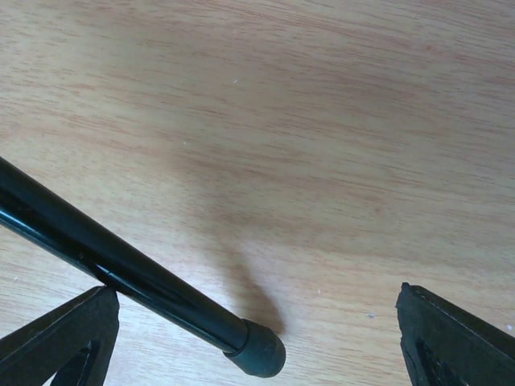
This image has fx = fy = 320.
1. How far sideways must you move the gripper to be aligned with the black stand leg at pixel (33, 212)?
Left: 54 mm
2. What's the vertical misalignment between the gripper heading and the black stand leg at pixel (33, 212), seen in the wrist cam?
Up: 34 mm
